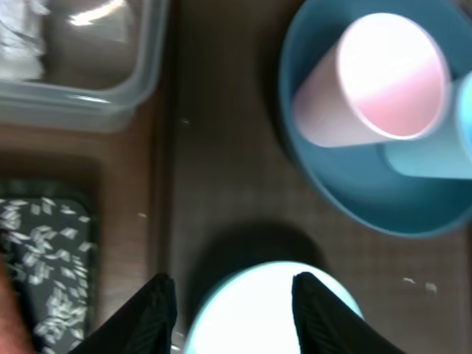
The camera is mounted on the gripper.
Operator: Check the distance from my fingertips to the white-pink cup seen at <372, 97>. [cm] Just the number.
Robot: 20.5
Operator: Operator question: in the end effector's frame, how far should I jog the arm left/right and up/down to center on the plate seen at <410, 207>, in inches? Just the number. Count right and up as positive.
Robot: +5.8, -2.7
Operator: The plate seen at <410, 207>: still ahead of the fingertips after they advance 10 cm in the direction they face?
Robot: Yes
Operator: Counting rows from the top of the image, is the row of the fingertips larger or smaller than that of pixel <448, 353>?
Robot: Smaller
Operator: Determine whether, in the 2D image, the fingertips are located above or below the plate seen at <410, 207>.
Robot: Below
